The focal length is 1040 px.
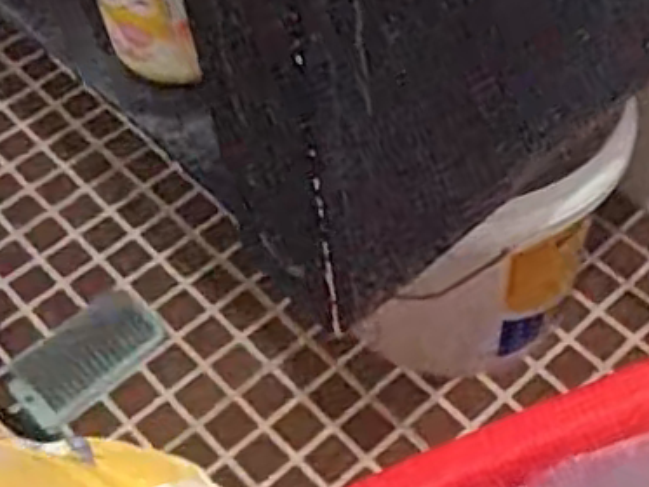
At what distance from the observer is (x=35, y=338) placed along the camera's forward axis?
1.001 metres

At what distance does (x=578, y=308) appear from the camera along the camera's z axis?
971 millimetres

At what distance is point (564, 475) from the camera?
2.202ft

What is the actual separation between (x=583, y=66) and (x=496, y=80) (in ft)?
0.172

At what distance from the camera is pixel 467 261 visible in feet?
2.422

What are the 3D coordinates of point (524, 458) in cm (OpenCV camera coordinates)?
(12.9, 13.9, 66.9)

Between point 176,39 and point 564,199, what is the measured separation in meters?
0.295

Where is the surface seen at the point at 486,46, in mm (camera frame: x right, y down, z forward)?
(87, -107, 559)

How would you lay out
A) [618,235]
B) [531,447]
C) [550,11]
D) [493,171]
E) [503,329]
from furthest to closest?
[618,235] > [503,329] > [531,447] > [493,171] > [550,11]

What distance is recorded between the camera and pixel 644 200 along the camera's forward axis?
995 mm

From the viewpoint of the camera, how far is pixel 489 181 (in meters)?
0.615

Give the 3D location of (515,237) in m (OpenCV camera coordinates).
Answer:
(0.135, -0.004, 0.729)

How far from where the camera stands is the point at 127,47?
0.655m

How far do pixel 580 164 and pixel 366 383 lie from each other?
319mm

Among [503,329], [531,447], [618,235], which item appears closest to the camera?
[531,447]

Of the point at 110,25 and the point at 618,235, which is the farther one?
the point at 618,235

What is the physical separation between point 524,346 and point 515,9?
0.447 m

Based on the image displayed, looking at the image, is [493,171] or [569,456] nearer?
[493,171]

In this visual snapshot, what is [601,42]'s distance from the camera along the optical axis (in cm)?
57.5

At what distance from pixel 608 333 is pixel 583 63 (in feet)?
1.474

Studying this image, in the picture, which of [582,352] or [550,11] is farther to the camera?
[582,352]

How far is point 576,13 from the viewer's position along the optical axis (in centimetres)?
55.8

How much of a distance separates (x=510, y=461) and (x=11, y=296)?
0.561 meters
